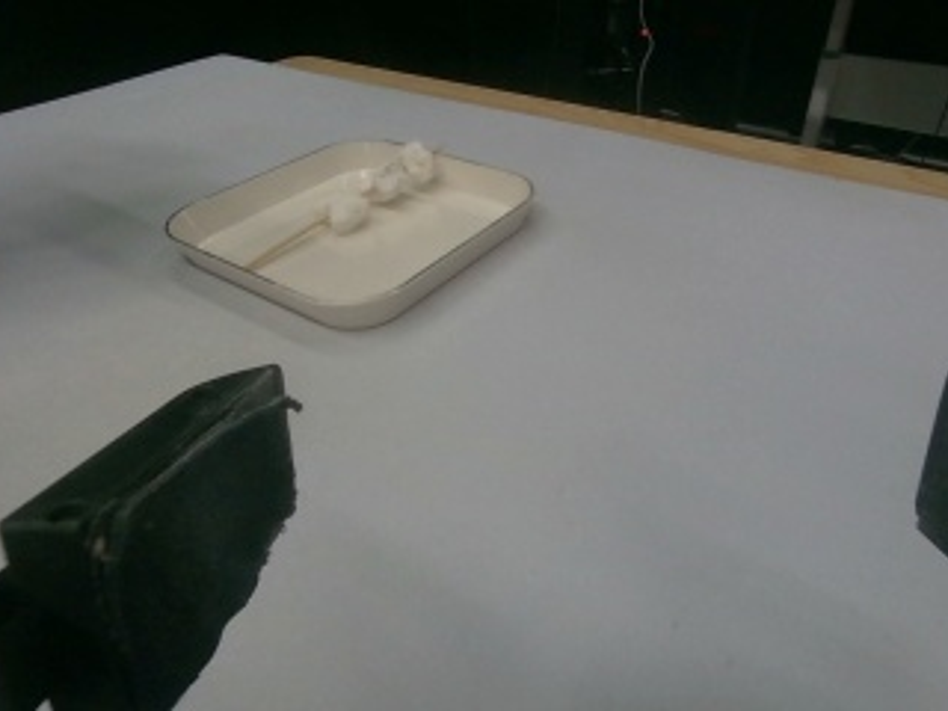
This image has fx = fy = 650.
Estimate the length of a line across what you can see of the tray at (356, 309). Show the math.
Real size: about 15.4 cm
Edge pixels: (238, 285), (502, 169)
Size in the image = sqrt((502 - 238)^2 + (285 - 169)^2) = 288 px
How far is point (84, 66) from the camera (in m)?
0.758
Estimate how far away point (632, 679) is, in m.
0.164
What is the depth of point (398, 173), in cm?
38.7
